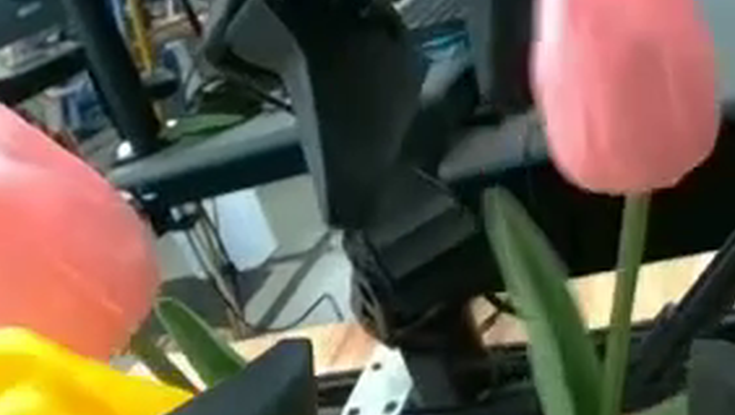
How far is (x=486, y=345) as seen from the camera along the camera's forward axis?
59.4 centimetres

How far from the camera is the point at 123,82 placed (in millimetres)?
1061

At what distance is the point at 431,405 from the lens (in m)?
0.581

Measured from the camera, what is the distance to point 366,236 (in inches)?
20.71

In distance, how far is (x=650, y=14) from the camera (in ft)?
0.464

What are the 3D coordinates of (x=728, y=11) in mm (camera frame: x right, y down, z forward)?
(422, -228, 961)

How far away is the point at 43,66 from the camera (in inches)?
162.26

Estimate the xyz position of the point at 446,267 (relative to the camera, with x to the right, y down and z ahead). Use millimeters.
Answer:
(52, 39, 540)

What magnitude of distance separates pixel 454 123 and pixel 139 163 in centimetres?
40.4

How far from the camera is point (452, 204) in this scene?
53.8 cm

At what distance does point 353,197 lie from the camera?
0.739ft

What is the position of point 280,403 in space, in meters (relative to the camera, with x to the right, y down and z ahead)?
(-0.009, 0.020, 0.087)

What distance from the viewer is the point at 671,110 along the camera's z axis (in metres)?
0.143

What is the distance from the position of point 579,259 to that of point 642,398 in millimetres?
326
